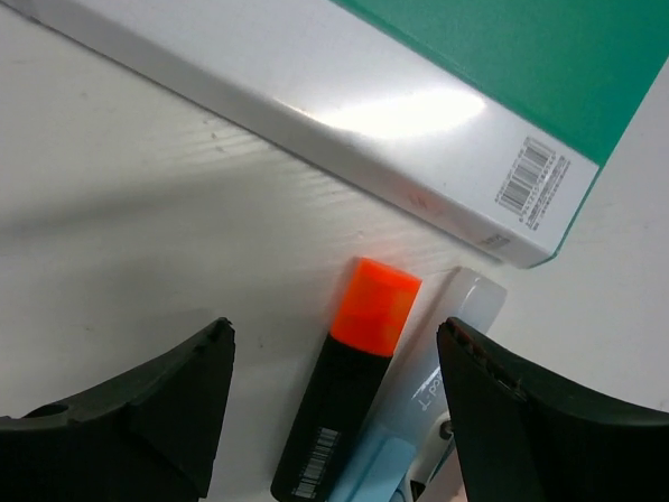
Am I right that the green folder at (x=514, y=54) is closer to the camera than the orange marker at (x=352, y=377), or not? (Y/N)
Y.
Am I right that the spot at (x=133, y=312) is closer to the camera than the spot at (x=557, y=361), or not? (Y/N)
Y.
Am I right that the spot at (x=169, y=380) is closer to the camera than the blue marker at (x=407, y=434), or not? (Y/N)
Y.
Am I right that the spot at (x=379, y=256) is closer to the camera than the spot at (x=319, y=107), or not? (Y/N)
N.
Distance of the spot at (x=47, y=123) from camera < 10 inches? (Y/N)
Y.
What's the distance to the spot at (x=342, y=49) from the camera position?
About 5.5 inches.
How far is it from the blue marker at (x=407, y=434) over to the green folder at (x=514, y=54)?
About 5.7 inches.
